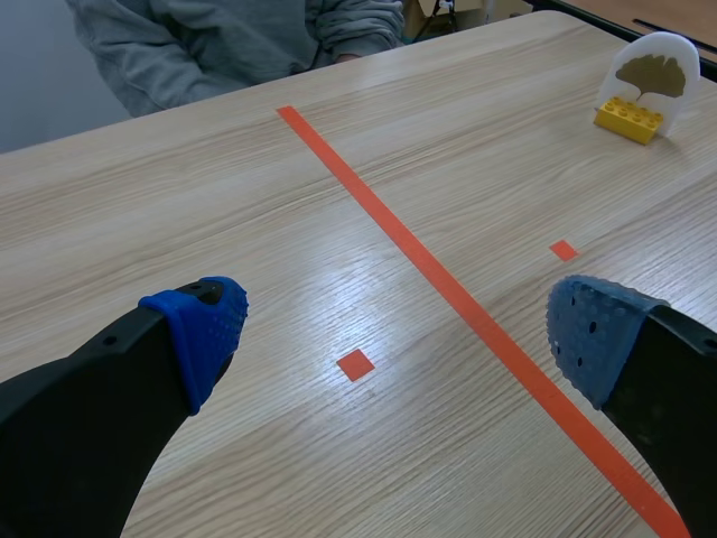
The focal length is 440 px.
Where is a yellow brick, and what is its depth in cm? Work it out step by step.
Pixel: (631, 118)
Edges: (599, 108), (657, 132)
Size in the image = √((657 - 599)² + (132 - 108)²) = 63 px
Physical size ≈ 6.7 cm
Distance = focal length · physical size / size in the image = 440 · 6.7 / 63 = 46.8 cm
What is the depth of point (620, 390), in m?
0.092
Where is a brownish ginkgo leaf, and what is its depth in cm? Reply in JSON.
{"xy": [654, 74], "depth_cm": 47.9}
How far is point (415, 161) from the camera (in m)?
0.461
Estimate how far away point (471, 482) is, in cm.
26.7
